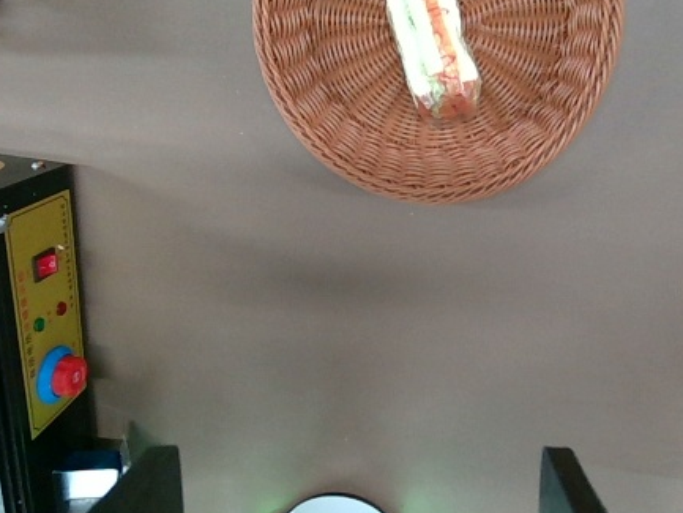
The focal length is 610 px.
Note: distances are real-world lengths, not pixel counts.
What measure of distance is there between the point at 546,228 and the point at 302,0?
303 mm

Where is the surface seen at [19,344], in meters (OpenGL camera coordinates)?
(-0.291, -0.081, -0.592)

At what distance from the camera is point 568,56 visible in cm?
50.1

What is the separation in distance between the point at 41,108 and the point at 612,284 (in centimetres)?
58.3

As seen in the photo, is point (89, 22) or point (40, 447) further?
point (40, 447)

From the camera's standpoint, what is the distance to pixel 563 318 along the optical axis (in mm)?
603

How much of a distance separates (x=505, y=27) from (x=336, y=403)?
425 millimetres

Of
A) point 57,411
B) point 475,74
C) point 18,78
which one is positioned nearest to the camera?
point 475,74

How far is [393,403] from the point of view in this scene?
0.674 m

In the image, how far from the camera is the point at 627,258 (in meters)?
0.569

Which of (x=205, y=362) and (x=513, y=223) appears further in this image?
(x=205, y=362)

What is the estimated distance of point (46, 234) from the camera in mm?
609

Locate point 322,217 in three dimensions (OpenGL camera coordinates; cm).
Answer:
(-1.7, 3.9, -61.2)

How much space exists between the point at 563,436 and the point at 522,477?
0.072m

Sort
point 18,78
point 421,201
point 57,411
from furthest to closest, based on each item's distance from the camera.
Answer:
point 57,411 → point 18,78 → point 421,201

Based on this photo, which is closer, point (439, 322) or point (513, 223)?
point (513, 223)

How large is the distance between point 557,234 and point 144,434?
0.528 meters

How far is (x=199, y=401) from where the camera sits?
28.31 inches

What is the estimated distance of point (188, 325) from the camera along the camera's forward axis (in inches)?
26.94

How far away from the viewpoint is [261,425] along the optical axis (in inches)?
28.20

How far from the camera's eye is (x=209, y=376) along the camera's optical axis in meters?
0.704

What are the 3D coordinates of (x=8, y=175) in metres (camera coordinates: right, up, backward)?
(-0.290, 0.071, -0.573)

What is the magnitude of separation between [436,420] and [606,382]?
0.620ft
